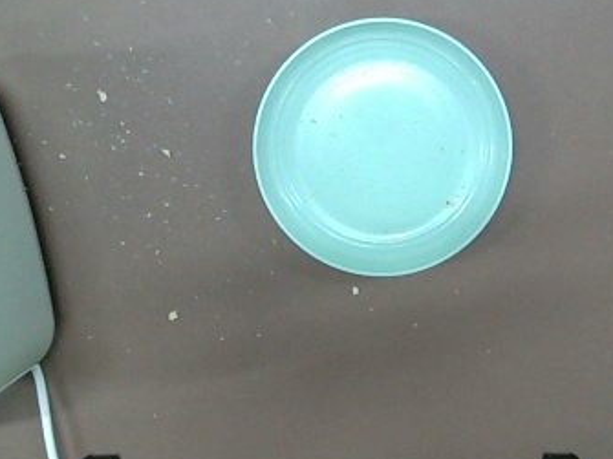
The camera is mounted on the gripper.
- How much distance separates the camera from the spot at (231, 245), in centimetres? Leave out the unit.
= 58.3
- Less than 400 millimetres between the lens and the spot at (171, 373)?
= no
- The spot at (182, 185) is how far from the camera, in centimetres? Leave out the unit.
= 57.6
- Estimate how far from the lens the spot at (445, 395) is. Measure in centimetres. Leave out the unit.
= 59.5
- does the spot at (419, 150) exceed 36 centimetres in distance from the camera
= yes
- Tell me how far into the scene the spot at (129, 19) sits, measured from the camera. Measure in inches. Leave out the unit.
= 21.7
